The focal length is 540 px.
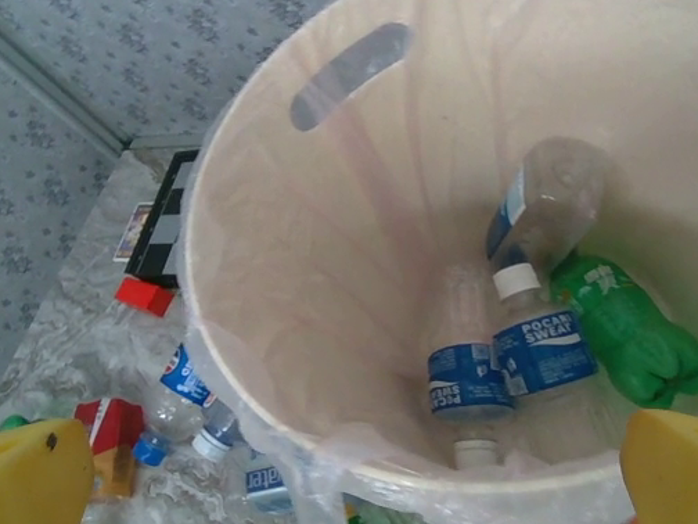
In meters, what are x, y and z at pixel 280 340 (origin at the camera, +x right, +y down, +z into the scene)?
(-0.035, 0.040, 0.278)

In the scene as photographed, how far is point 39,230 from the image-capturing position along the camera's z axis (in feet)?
2.612

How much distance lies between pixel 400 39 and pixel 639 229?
22.3 centimetres

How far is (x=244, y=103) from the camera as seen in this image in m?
0.280

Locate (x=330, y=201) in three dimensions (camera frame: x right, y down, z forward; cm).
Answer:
(-1.2, -4.0, 35.3)

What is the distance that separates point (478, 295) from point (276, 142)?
0.697 feet

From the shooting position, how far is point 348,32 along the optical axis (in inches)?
11.70

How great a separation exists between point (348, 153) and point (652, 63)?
17.8 centimetres

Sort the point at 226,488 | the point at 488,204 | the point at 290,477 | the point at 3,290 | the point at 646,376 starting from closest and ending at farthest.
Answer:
the point at 290,477, the point at 646,376, the point at 488,204, the point at 226,488, the point at 3,290

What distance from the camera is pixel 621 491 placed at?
13.9cm

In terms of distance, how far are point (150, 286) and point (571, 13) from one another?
0.523m

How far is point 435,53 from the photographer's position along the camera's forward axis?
0.322 metres

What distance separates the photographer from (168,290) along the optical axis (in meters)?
0.644

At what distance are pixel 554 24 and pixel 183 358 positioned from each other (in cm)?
42.6

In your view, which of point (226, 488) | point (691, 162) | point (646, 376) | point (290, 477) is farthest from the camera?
point (226, 488)

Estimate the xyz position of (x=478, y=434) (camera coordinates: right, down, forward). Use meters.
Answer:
(0.097, 0.129, 0.411)

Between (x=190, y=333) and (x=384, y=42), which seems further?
(x=384, y=42)

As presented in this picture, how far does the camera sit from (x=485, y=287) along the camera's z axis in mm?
432

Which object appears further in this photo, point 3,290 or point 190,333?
point 3,290

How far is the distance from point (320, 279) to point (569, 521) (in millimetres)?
229

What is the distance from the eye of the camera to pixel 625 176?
358 mm

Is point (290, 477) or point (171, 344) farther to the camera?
point (171, 344)

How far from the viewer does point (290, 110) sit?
0.302 metres
